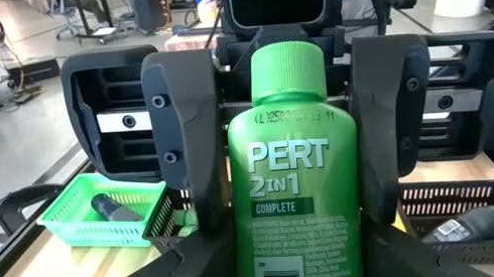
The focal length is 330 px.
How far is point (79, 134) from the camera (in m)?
0.15
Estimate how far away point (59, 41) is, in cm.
477.7
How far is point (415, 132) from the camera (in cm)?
13.6
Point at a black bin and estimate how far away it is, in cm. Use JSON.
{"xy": [433, 200], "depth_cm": 44.9}
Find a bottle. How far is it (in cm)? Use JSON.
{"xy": [291, 136], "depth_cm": 8.3}
